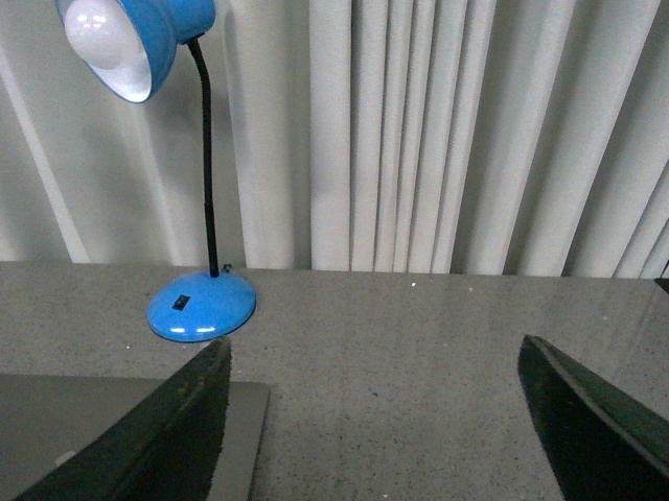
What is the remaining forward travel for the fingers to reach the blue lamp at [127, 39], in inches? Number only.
12.6

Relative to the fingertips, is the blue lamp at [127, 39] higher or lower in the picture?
higher

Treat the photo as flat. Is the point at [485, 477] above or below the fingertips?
below

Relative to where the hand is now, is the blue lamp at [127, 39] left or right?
left

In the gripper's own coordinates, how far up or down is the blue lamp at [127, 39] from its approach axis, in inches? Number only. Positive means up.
2.1

